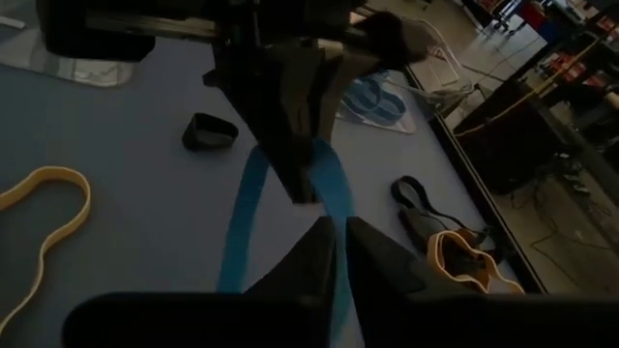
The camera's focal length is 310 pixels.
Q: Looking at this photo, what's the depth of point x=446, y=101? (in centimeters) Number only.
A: 46.8
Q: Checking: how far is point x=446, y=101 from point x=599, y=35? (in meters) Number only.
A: 2.624
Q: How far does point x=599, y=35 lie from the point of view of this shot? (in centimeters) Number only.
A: 217.3
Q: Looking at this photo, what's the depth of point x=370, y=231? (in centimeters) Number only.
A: 9.1
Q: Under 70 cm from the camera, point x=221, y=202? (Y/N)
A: Y.
